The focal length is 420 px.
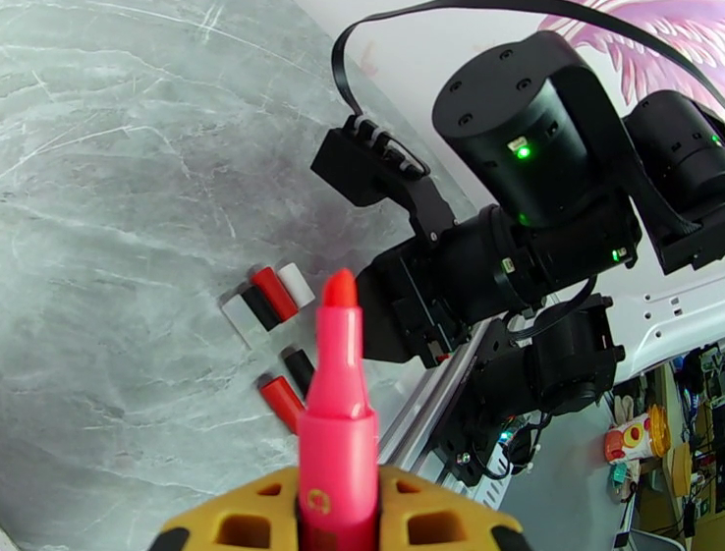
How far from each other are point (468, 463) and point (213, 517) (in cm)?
31.4

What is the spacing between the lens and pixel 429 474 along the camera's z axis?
1.008 ft

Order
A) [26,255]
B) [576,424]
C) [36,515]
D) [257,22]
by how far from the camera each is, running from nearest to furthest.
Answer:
[36,515]
[26,255]
[257,22]
[576,424]

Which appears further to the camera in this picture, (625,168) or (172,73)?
(172,73)

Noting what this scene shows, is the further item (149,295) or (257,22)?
(257,22)

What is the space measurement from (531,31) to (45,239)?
2.023 feet

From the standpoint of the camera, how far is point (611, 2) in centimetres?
39.2

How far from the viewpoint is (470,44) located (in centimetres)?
52.2

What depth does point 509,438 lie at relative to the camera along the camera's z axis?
38.5cm

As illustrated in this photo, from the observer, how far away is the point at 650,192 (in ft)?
0.450

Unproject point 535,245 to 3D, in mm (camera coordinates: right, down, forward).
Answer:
(84, -15, 186)

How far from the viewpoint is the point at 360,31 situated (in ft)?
1.889

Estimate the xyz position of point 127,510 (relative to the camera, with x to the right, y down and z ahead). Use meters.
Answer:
(-0.125, 0.126, 0.164)

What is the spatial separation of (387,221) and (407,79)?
0.308 m

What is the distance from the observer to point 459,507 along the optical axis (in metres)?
0.066

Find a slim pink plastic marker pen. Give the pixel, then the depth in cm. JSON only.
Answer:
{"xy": [340, 382], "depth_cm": 6.5}

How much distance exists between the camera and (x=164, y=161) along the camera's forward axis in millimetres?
276

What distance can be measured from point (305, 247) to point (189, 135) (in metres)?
0.136

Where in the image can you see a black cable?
(489, 2)
